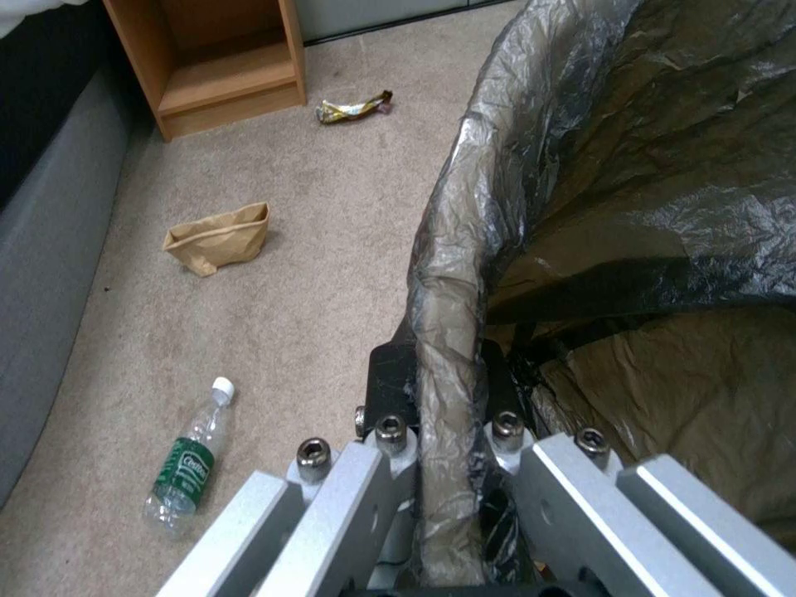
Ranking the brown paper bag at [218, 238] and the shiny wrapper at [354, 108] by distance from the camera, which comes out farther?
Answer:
shiny wrapper
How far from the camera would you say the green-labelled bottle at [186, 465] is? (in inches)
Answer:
20.0
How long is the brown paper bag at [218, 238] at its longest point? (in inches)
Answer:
6.8
